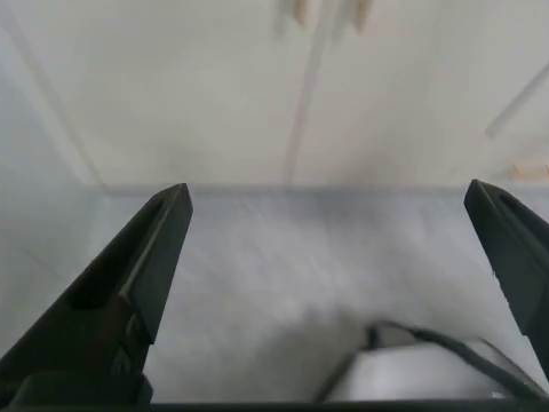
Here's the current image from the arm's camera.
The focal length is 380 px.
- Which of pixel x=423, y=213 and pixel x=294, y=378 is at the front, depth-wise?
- Pixel x=294, y=378.
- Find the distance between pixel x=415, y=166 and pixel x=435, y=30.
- 39.1 cm.
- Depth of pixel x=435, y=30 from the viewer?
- 54.9 cm.
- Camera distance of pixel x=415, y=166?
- 88.5 cm.
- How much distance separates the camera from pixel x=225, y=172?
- 84.3 cm.
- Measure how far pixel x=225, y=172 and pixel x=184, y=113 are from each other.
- 19.8 cm.
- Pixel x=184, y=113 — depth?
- 67.3 cm.
